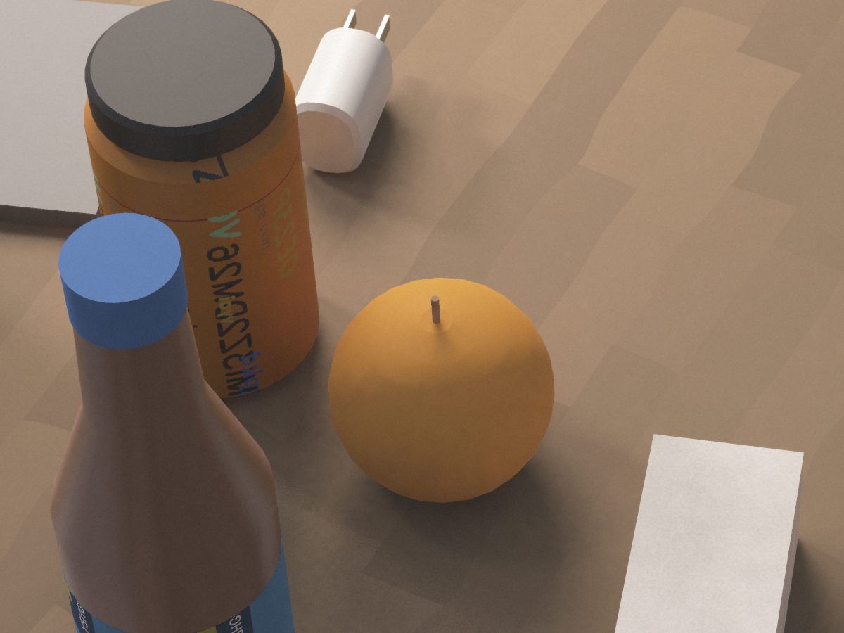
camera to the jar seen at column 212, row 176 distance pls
0.947 m.

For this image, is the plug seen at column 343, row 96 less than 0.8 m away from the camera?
No.

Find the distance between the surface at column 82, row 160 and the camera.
1.096 m.

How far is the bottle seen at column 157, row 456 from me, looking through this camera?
0.789 m.

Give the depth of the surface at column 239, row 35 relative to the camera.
0.960 m.

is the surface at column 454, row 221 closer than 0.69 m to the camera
No.

